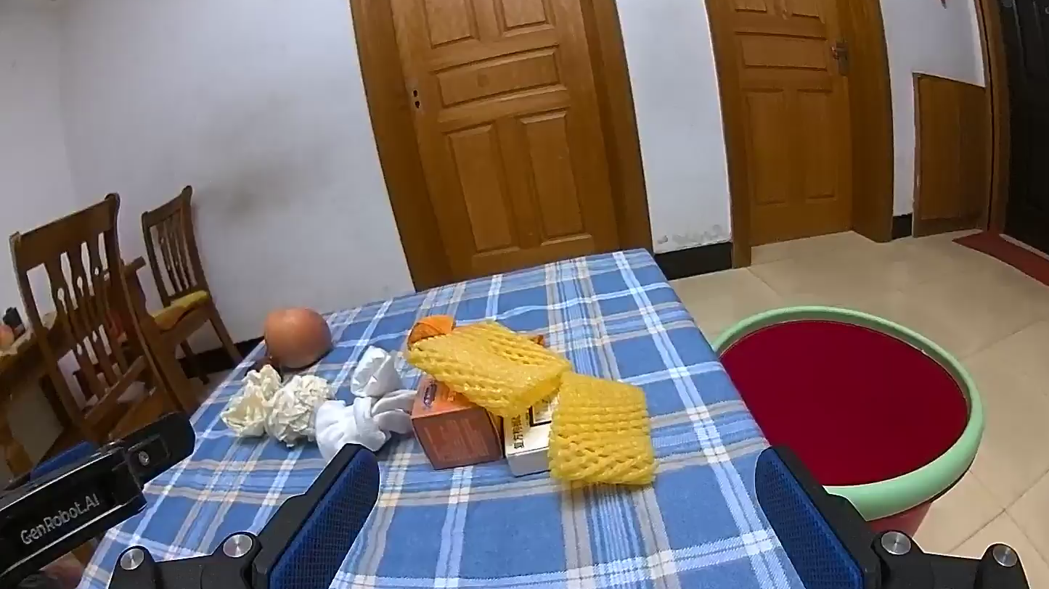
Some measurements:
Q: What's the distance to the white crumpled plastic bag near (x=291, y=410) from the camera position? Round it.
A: 0.29 meters
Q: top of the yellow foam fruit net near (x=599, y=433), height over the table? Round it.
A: 0.03 meters
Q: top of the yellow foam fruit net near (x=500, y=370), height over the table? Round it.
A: 0.07 meters
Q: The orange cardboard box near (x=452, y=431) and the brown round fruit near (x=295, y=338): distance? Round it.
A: 0.27 meters
